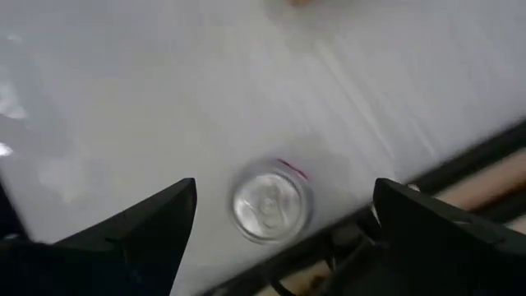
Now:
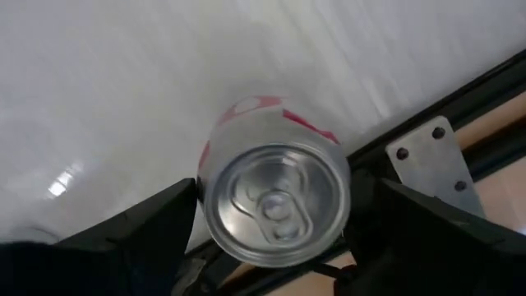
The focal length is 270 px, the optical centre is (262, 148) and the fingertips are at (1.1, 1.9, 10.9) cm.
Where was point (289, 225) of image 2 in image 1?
[273, 220]
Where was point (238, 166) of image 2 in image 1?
[251, 183]
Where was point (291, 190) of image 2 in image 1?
[280, 198]
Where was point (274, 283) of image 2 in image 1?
out of view
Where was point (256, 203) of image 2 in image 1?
[258, 204]
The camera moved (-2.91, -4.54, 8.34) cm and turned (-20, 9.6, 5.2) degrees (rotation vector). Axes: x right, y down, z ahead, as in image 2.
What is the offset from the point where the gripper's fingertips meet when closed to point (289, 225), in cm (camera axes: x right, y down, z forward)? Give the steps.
Match in image 1: (273, 220)
Lens distortion: small
With the camera's turn undone = (273, 220) rotated by (20, -9.6, -5.2) degrees = (230, 125)
Parallax in y = 125 - 225 = -100 px
Pixels from centre = 125 - 148 = -23 px
Depth = (focal length * move down - pixels from centre * move ahead) / parallax = (270 * (-4.54) - (-23) * 8.34) / (-100) = (-1225.8 - (-191.82)) / (-100) = -1033.98 / (-100) = 10.3 cm
Right of the camera = (x - centre x) * depth / focal length = (289 - 262) * 10.3 / 270 = 1.0 cm
Down from the camera = (y - centre y) * depth / focal length = (225 - 148) * 10.3 / 270 = 2.9 cm
Offset = (right, down, depth) - fingertips = (1.0, 2.9, 10.3) - (1.1, 1.9, 10.9) = (-0.1, 1.0, -0.6) cm
Between the fingers? yes
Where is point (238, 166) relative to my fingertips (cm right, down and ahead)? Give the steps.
Match in image 1: (251, 183)
Lens distortion: small
With the camera's turn undone = (251, 183) rotated by (20, -9.6, -5.2) degrees = (203, 90)
Parallax in y = 90 - 166 = -76 px
Pixels from centre = 90 - 148 = -58 px
Depth = (focal length * move down - pixels from centre * move ahead) / parallax = (270 * (-4.54) - (-58) * 8.34) / (-76) = (-1225.8 - (-483.72)) / (-76) = -742.08 / (-76) = 9.8 cm
Right of the camera = (x - centre x) * depth / focal length = (238 - 262) * 9.8 / 270 = -0.9 cm
Down from the camera = (y - centre y) * depth / focal length = (166 - 148) * 9.8 / 270 = 0.7 cm
Offset = (right, down, depth) - fingertips = (-0.9, 0.7, 9.8) - (1.1, 1.9, 10.9) = (-2.0, -1.2, -1.1) cm
Between the fingers? maybe
